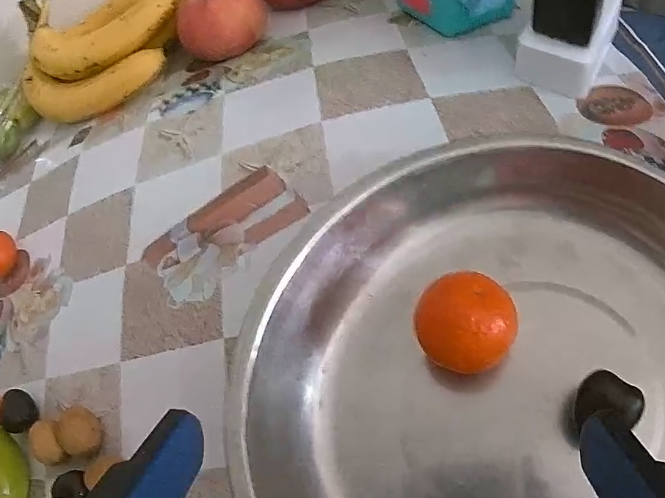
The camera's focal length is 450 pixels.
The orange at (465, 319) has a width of 0.04 m.
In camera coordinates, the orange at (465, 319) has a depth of 0.16 m.
